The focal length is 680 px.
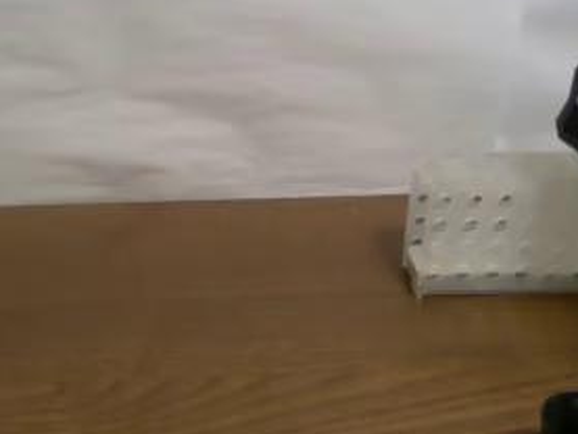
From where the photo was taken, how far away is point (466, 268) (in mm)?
515

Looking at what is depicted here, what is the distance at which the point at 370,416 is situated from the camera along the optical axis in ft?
1.345

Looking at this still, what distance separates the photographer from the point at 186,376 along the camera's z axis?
1.418 ft

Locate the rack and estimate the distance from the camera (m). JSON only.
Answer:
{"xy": [535, 238], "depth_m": 0.508}

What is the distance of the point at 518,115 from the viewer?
66.6 centimetres

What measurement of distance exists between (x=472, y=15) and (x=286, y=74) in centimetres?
17.3

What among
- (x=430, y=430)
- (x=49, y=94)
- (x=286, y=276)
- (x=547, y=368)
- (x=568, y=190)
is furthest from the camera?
(x=49, y=94)

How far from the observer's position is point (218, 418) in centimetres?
40.1

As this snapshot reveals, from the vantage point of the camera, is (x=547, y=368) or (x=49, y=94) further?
(x=49, y=94)

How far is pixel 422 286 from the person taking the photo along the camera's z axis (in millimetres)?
522

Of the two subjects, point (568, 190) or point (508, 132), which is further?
point (508, 132)

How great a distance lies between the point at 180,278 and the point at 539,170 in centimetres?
27.9

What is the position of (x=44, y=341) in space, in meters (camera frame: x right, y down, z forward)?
(-0.169, 0.086, 0.456)

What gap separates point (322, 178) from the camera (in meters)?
0.670

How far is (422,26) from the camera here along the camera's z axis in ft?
2.019

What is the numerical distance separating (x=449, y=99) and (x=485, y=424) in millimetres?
336

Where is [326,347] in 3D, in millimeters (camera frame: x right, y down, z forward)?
(24, 88, 466)

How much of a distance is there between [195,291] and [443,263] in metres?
0.186
